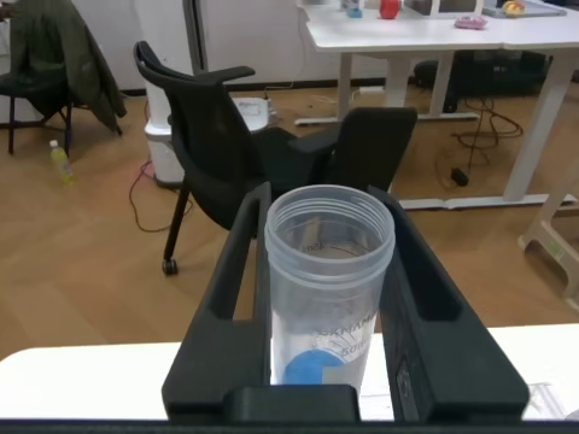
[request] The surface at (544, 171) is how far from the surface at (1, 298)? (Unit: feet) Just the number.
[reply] 7.9
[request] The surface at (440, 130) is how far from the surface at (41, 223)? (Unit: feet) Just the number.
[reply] 7.1
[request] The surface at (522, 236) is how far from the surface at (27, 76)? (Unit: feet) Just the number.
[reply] 8.2
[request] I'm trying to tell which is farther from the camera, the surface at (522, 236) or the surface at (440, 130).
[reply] surface at (440, 130)
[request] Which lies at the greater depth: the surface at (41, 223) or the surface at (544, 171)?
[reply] surface at (544, 171)
